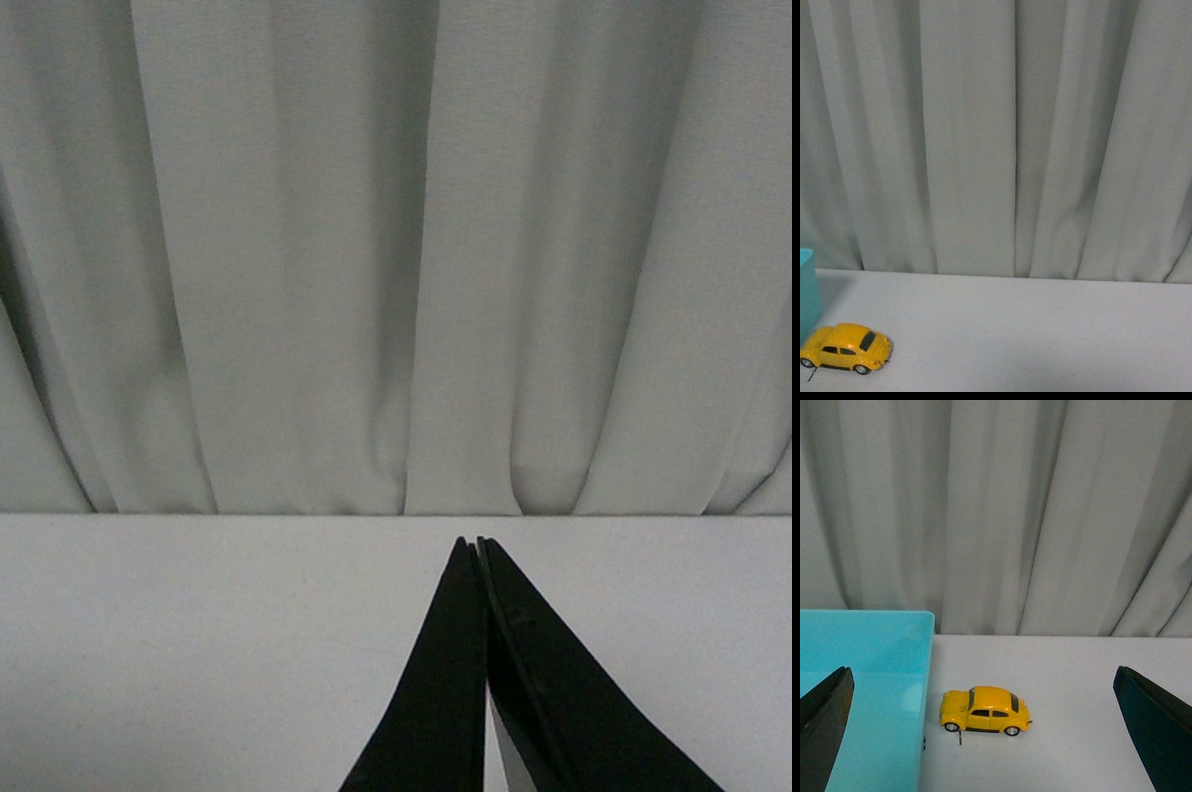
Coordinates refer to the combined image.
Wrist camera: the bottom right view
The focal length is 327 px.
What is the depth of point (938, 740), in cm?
37.2
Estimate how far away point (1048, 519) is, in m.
0.415
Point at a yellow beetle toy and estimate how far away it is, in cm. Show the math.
Position in the image: (985, 709)
Edge pixels: (941, 707), (1029, 713)
Size in the image = √((1029 - 941)² + (713 - 707)²) = 88 px
True size ≈ 10.3 cm
Distance from the camera = focal length · true size / size in the image = 327 · 10.3 / 88 = 38.3 cm
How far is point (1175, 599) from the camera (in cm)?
50.1
